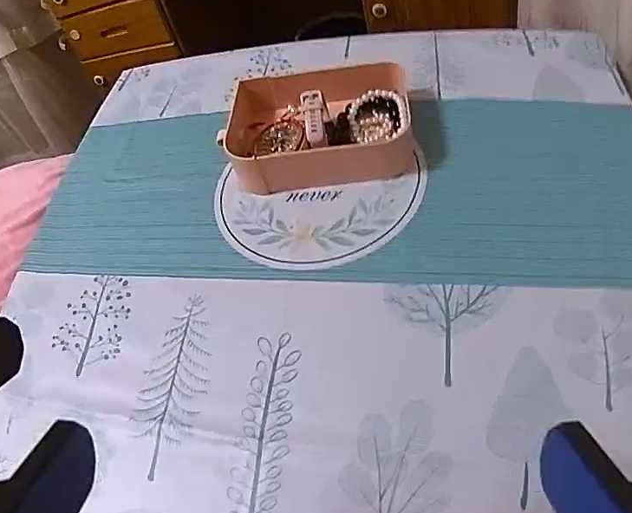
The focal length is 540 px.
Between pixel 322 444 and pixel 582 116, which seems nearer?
pixel 322 444

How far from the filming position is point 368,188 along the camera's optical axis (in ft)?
1.588

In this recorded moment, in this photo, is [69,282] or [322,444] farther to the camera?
[69,282]

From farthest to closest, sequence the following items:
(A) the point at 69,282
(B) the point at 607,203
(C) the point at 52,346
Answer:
(A) the point at 69,282 → (C) the point at 52,346 → (B) the point at 607,203

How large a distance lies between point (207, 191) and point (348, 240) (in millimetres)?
164

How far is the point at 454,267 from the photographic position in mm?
417

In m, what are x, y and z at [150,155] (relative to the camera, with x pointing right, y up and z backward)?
(-0.191, 0.117, -0.586)

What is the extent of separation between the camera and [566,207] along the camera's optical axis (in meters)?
0.427

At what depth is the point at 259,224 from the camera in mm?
486

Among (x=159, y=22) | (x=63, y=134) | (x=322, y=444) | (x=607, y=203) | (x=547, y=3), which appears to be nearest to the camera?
(x=322, y=444)

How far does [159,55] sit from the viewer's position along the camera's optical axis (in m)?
1.318

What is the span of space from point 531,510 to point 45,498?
1.011ft

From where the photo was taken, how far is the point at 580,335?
14.09 inches

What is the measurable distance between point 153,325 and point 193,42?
112.6 centimetres

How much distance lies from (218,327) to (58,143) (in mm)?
1317

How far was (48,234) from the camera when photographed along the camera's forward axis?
21.66 inches

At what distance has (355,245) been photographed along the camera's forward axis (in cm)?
44.9

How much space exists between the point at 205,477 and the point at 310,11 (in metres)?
1.496

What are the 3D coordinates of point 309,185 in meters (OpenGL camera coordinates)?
(-0.006, 0.067, -0.496)

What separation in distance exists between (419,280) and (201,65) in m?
0.452

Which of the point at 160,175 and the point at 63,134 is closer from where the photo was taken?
the point at 160,175

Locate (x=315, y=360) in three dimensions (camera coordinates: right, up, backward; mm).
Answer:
(-1, -78, -395)

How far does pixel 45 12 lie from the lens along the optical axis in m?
1.282
